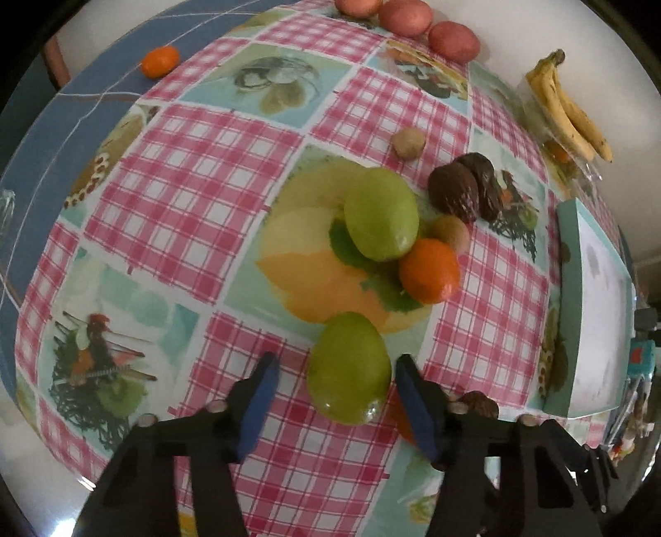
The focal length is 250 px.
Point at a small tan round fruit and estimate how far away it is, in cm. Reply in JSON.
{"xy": [448, 228], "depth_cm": 13.8}
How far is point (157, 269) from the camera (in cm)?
11.8
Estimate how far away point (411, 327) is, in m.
0.144
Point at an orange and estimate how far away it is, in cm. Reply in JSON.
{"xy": [430, 274], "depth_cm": 12.3}
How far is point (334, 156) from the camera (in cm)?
15.1
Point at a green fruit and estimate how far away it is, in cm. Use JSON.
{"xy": [350, 362], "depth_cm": 10.2}
